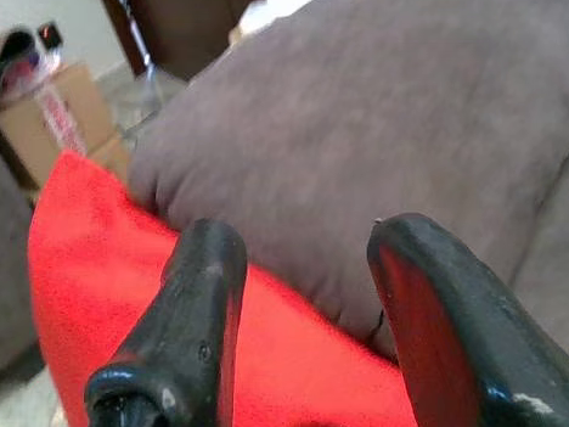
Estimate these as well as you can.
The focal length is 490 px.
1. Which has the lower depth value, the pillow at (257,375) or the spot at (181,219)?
The pillow at (257,375).
